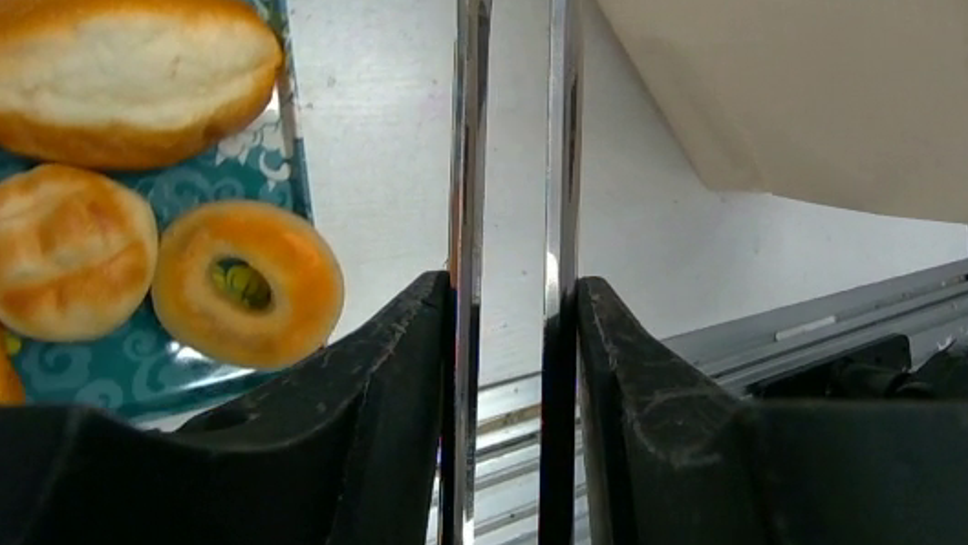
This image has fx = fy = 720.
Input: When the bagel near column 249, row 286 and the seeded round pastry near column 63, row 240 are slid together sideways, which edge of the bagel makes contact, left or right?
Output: left
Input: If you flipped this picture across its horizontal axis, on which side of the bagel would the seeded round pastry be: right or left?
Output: left
